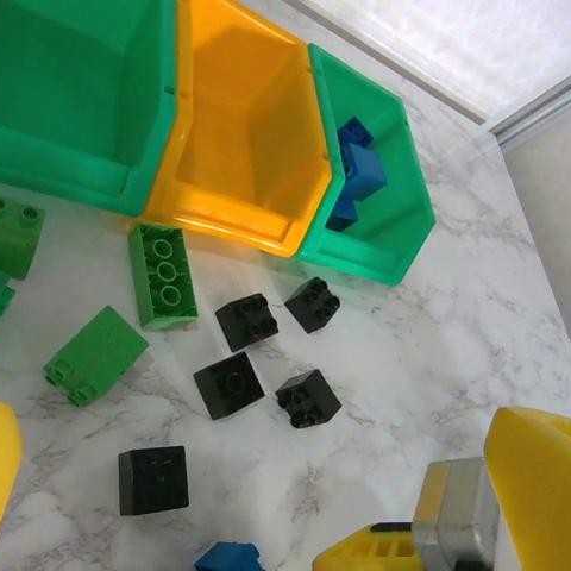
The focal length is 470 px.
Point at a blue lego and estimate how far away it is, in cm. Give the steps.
Pixel: (364, 171)
Endpoints: (363, 199), (365, 149)
Apparent size = sqrt((365 - 363)**2 + (199 - 149)**2) = 50 px
True size ~ 4.3 cm
Depth = focal length * true size / apparent size = 470 * 4.3 / 50 = 40.4 cm
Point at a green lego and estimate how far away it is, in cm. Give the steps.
Pixel: (108, 345)
Endpoints: (66, 388), (129, 325)
Apparent size = sqrt((129 - 66)**2 + (388 - 325)**2) = 89 px
True size ~ 4.5 cm
Depth = focal length * true size / apparent size = 470 * 4.5 / 89 = 23.8 cm
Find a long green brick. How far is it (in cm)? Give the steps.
Pixel: (167, 302)
Endpoints: (134, 279), (188, 270)
Apparent size = sqrt((188 - 134)**2 + (279 - 270)**2) = 55 px
True size ~ 3.5 cm
Depth = focal length * true size / apparent size = 470 * 3.5 / 55 = 29.9 cm
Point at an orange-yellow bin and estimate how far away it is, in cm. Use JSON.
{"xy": [245, 169], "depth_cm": 39.8}
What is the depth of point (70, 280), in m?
0.277
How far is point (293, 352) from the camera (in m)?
0.354
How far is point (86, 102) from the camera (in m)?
0.332
